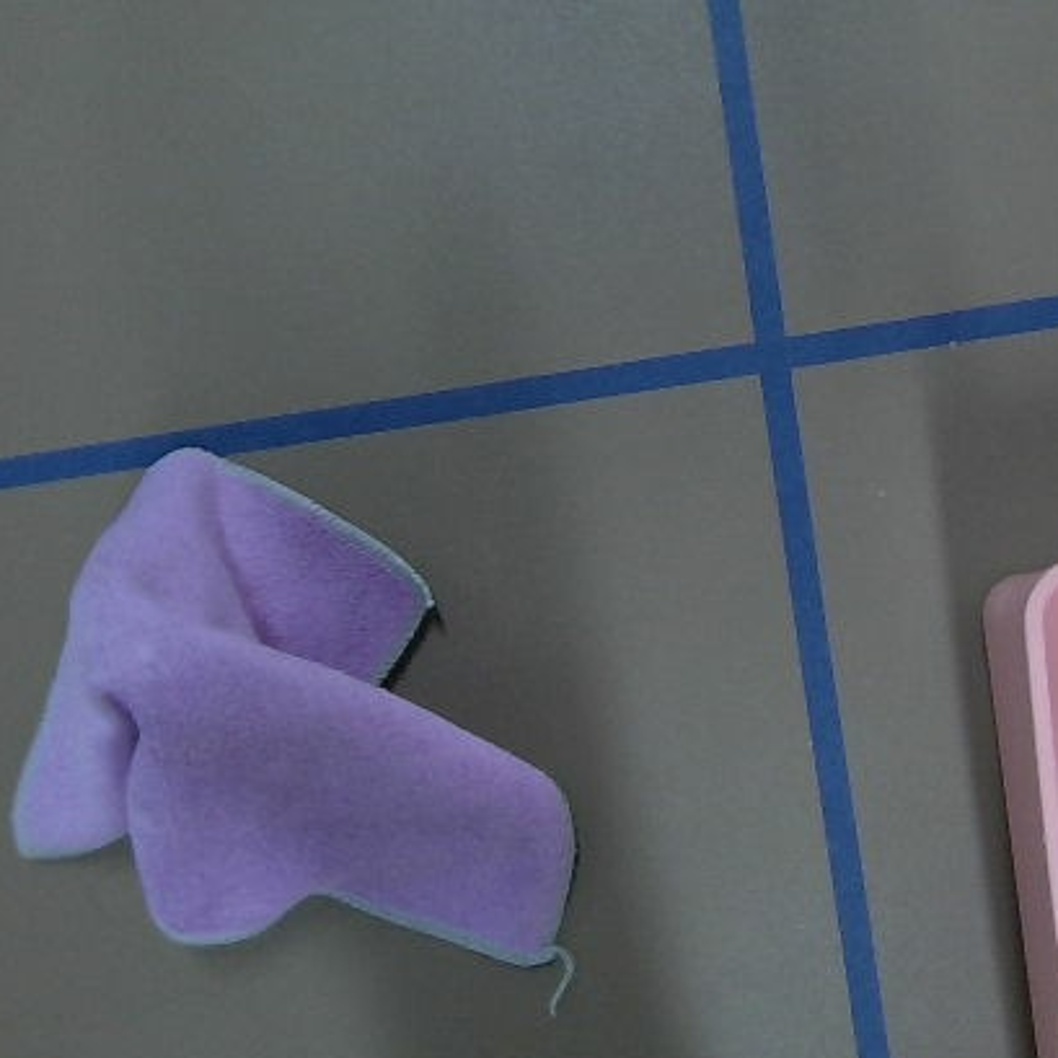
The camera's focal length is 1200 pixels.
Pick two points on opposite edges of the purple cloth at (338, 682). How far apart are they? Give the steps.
Physical size ~ 12.4 cm
Edges: (272, 923), (377, 544)
Size in pixels = sqrt((377 - 272)**2 + (923 - 544)**2) = 393 px
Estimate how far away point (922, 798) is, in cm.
38.2
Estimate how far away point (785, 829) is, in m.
0.385
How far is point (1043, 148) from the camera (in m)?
0.377
